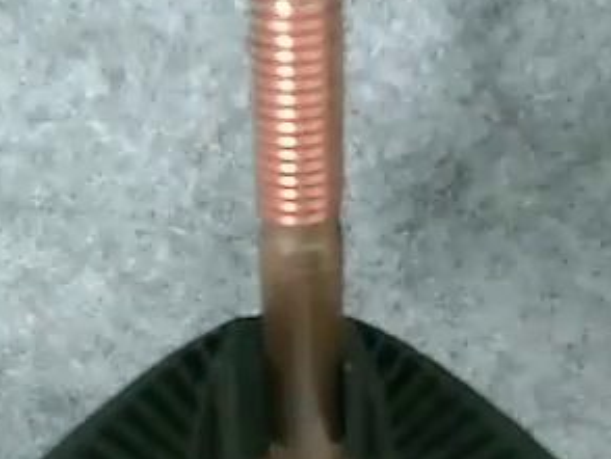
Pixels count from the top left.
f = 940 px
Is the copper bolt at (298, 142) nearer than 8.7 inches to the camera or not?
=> yes
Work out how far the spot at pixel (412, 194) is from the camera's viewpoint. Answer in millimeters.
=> 155 millimeters
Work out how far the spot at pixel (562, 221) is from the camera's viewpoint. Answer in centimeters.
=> 15.7 centimeters
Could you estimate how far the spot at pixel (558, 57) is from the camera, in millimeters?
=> 144 millimeters
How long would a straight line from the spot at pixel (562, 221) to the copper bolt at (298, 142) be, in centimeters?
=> 6.7 centimeters
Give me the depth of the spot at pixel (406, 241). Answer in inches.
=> 6.3 inches
